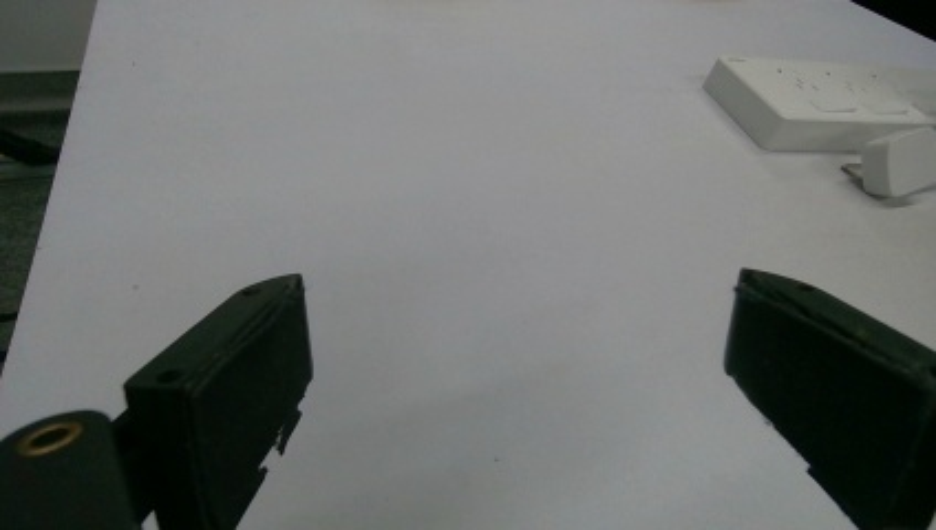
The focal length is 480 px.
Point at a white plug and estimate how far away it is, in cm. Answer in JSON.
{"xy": [899, 164], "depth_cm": 28.2}
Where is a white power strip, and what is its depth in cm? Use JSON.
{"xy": [824, 100], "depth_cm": 32.7}
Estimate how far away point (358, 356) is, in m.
0.178
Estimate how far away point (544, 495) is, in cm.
15.3
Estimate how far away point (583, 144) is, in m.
0.294
